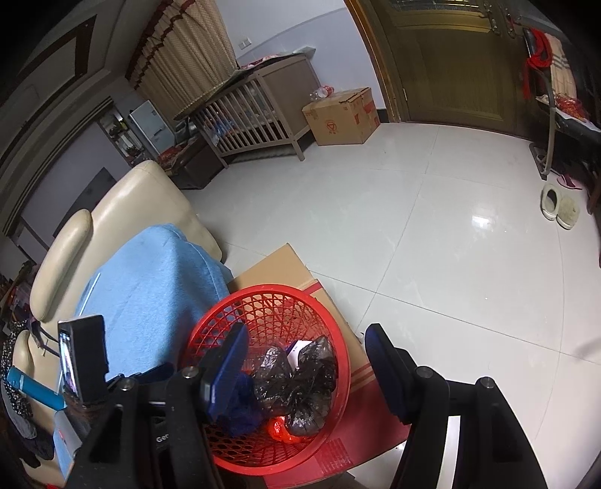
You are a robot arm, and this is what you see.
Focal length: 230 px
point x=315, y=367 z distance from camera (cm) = 24
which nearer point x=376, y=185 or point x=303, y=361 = point x=303, y=361
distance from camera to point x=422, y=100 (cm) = 134
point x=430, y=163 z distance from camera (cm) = 117
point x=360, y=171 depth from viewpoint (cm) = 138
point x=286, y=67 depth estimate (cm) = 133
